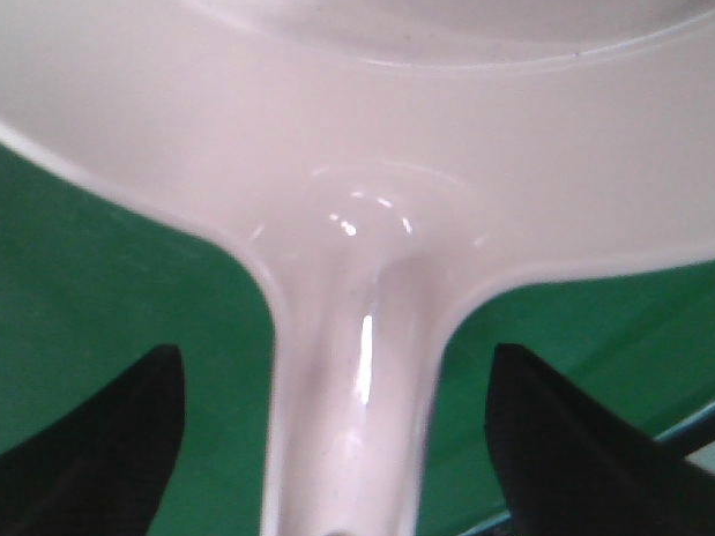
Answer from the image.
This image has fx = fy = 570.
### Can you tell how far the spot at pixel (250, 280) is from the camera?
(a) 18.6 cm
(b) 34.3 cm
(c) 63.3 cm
a

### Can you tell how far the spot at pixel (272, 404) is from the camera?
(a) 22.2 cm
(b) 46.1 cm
a

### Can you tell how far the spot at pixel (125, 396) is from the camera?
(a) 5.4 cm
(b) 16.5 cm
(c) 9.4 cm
c

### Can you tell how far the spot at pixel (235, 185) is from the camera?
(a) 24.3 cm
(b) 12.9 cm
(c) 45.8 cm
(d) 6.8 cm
b

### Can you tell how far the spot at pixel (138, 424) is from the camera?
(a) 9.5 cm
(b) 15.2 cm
a

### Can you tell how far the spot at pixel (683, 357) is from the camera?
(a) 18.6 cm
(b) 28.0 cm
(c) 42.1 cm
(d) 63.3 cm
a

